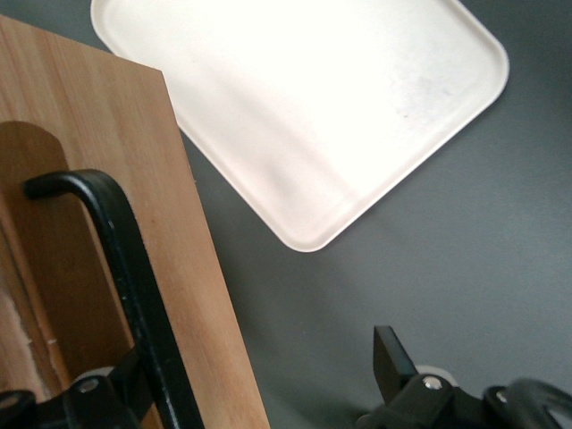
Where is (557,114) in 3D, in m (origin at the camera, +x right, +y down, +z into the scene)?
(0.228, -0.085, 0.291)

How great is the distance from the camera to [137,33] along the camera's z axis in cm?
38.8

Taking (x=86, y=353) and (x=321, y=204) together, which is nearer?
(x=86, y=353)

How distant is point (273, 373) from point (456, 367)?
21.4cm

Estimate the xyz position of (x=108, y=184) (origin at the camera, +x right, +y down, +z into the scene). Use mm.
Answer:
(-60, -10, 114)

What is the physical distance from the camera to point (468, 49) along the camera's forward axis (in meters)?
0.298

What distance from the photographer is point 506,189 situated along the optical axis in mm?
314

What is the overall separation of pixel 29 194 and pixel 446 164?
0.317 meters

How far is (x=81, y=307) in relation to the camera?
0.130 meters

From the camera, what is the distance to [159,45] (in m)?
0.383

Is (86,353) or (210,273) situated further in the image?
(210,273)

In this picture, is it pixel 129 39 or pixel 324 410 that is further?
pixel 324 410

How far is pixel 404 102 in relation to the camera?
0.323m

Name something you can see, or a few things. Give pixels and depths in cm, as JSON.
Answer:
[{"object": "black handle", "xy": [135, 268], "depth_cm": 11.1}]

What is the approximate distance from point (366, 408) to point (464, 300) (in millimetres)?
177

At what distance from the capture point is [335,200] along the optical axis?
0.361 metres

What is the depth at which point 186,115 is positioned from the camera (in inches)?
15.39

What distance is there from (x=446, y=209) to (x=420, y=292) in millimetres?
91
